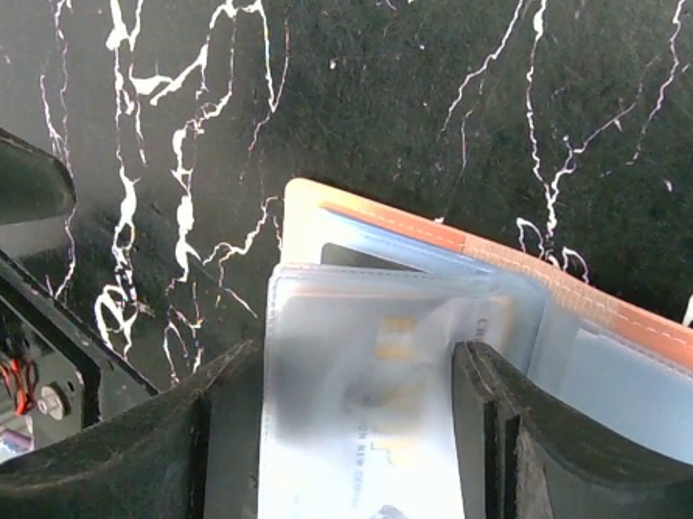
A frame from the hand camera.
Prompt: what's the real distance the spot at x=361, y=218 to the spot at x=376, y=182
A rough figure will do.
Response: 0.01m.

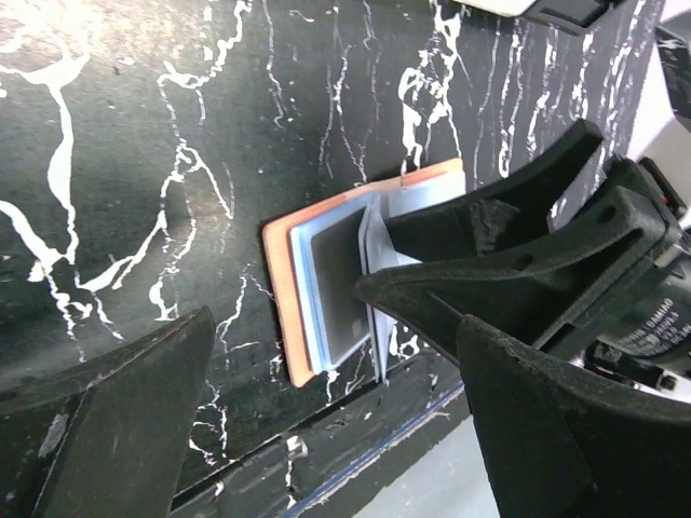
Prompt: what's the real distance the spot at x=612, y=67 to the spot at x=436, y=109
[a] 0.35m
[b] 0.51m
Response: a

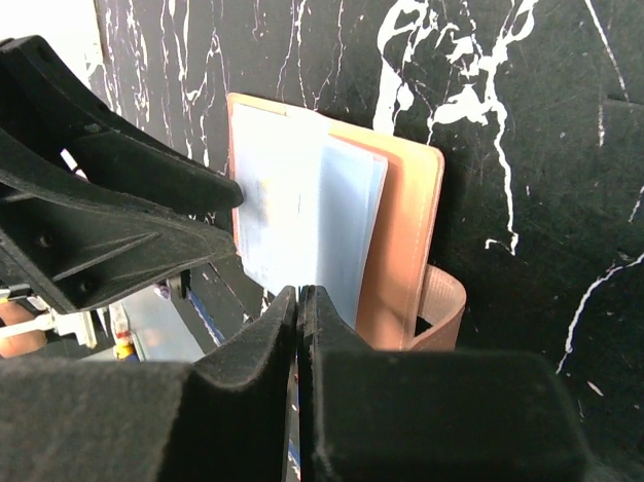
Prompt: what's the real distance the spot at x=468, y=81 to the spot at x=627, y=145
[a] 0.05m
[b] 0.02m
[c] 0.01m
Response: a

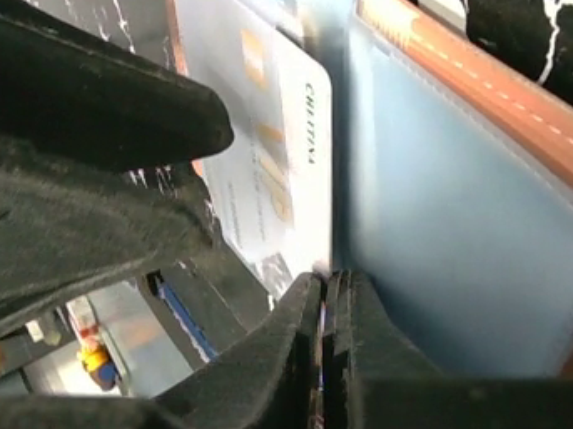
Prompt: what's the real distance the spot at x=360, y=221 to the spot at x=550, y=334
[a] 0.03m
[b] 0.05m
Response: b

